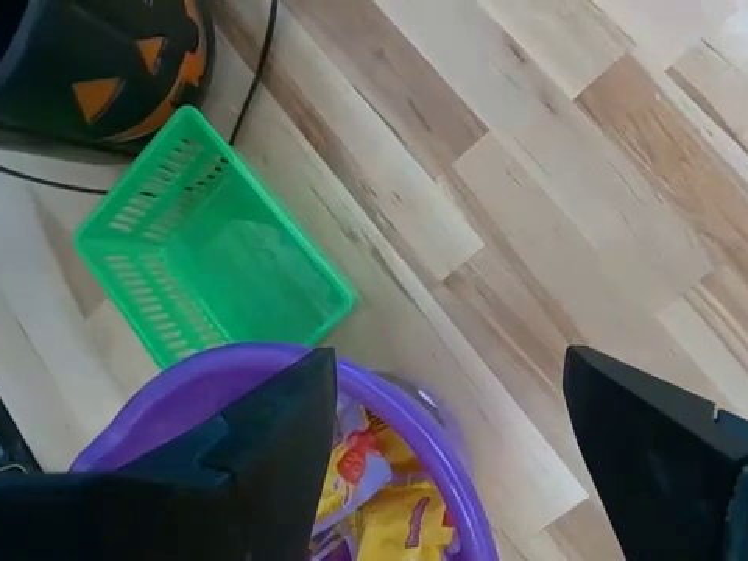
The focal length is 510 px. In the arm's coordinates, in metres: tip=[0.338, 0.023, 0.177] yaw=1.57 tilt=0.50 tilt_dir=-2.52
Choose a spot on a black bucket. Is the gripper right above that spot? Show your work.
Black bucket: at (36, 75)
Where the gripper would land: (529, 327)
Offset right in the image ~ -0.205 m
Offset up in the image ~ 0.114 m
Image right, in the arm's axes = (cos(yaw), sin(yaw)) = (cos(1.57), sin(1.57)) = (0.001, 1.000)
Image up, in the arm's axes = (-sin(yaw), cos(yaw)) = (-1.000, 0.001)
Move = offset right * image right + offset up * image up = -0.205 * (0.001, 1.000) + 0.114 * (-1.000, 0.001) = (-0.114, -0.205) m
Target = tip + move = (0.338, 0.023) + (-0.114, -0.205) = (0.224, -0.182) m
Distance to move = sqrt((-0.114)**2 + (-0.205)**2) = 0.235 m
Lined up (within 0.02 m)? 0.235 >= 0.02, so no
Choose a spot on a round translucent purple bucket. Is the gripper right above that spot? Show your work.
Round translucent purple bucket: at (212, 376)
Where the gripper would land: (529, 327)
Offset right in the image ~ -0.106 m
Offset up in the image ~ -0.015 m
Image right, in the arm's axes = (cos(yaw), sin(yaw)) = (cos(1.57), sin(1.57)) = (0.001, 1.000)
Image up, in the arm's axes = (-sin(yaw), cos(yaw)) = (-1.000, 0.001)
Move = offset right * image right + offset up * image up = -0.106 * (0.001, 1.000) + (-0.015) * (-1.000, 0.001) = (0.015, -0.106) m
Target = tip + move = (0.338, 0.023) + (0.015, -0.106) = (0.353, -0.083) m
Distance to move = sqrt(0.015**2 + (-0.106)**2) = 0.107 m
Lined up (within 0.02 m)? 0.107 >= 0.02, so no
